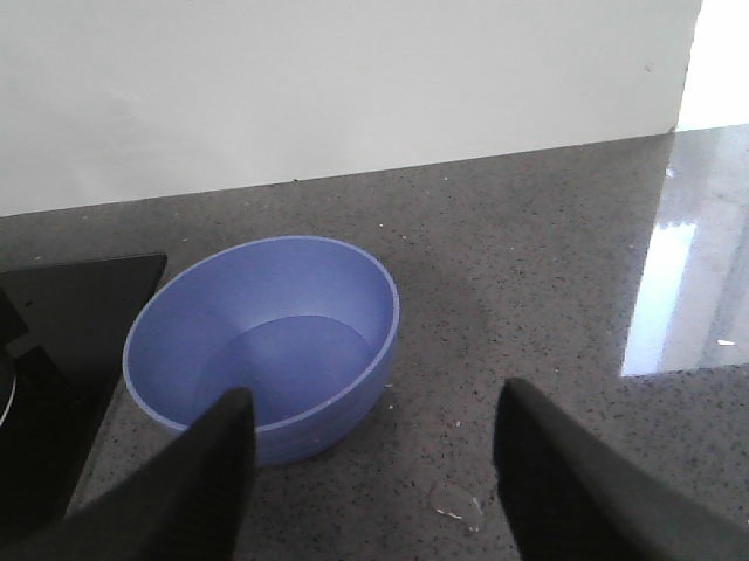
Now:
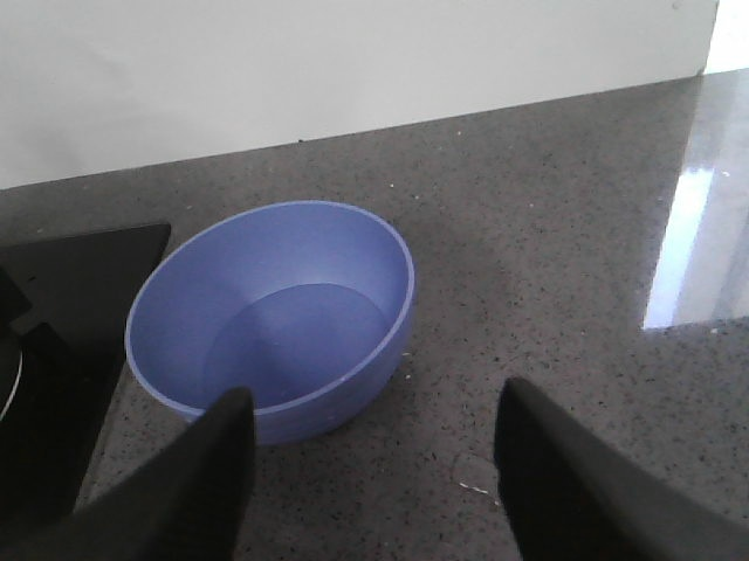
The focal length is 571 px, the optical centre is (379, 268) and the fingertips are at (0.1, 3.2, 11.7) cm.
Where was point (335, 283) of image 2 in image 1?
[323, 315]
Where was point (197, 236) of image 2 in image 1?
[195, 266]
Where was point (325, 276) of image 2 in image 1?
[315, 308]
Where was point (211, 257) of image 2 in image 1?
[207, 286]
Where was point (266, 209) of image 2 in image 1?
[261, 243]
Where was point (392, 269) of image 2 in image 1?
[378, 303]
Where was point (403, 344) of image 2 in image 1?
[387, 374]
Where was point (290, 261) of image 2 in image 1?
[282, 292]
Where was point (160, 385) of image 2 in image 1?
[154, 404]
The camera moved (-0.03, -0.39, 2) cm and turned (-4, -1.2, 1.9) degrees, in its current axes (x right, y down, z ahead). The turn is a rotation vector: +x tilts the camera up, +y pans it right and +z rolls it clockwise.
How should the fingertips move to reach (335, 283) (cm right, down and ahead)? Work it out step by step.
Same point in image 1: (323, 315)
Lens distortion: small
With the camera's turn undone = (323, 315) rotated by (4, 1.2, -1.9) degrees = (336, 277)
Shift in y = 277 − 283 = -6 px, too small to triangulate
Estimated depth ≈ 38.0 cm
Right of the camera = (x − centre x) × depth ÷ focal length = (335 − 379) × 38.0 ÷ 571 = -2.9 cm
Down from the camera = (y − centre y) × depth ÷ focal length = (283 − 268) × 38.0 ÷ 571 = 1.0 cm
Offset = (right, down, depth) − fingertips = (-2.9, 1.0, 38.0) − (0.1, 3.2, 11.7) = (-3.0, -2.2, 26.3) cm
Between the fingers? no
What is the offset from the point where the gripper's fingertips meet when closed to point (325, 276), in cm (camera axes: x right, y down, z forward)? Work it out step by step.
Same point in image 1: (315, 308)
Lens distortion: small
With the camera's turn undone = (315, 308) rotated by (4, 1.2, -1.9) degrees = (328, 270)
Shift in y = 270 − 276 = -6 px, too small to triangulate
Estimated depth ≈ 37.8 cm
Right of the camera = (x − centre x) × depth ÷ focal length = (325 − 379) × 37.8 ÷ 571 = -3.6 cm
Down from the camera = (y − centre y) × depth ÷ focal length = (276 − 268) × 37.8 ÷ 571 = 0.5 cm
Offset = (right, down, depth) − fingertips = (-3.6, 0.5, 37.8) − (0.1, 3.2, 11.7) = (-3.7, -2.7, 26.1) cm
Between the fingers? no
